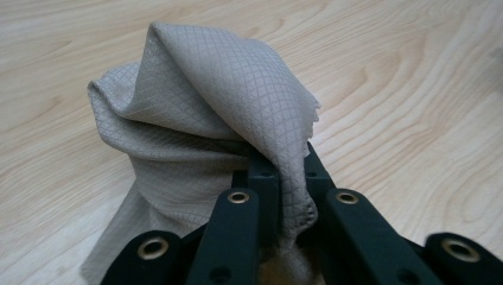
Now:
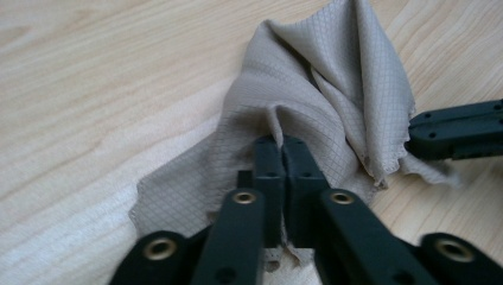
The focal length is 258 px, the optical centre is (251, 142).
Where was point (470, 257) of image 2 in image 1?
on the gripper
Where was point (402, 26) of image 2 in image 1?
[456, 49]
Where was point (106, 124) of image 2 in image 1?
hidden
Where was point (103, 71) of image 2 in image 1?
hidden
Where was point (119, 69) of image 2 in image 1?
hidden
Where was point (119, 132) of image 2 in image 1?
hidden
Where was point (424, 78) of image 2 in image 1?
[480, 92]
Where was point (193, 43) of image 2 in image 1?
[291, 65]
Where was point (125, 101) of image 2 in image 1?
hidden
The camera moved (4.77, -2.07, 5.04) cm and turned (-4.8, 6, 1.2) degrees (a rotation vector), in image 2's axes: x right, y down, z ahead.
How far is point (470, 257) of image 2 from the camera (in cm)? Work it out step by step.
Match in image 1: it moves with the camera, so can't triangulate
Depth: about 5.3 cm
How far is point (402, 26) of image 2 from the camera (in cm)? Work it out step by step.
Match in image 1: (456, 49)
Lens distortion: small
Without the rotation = (456, 49) rotated by (4.8, -6, -1.2) degrees = (419, 28)
Shift in x = 419 - 402 = 17 px
Pixels from centre = 419 - 251 = 168 px
Depth = (focal length * move right - pixels from centre * move ahead) / shift = (258 * 4.77 - 168 * 5.04) / 17 = (1230.66 - 846.72) / 17 = 383.94 / 17 = 22.6 cm
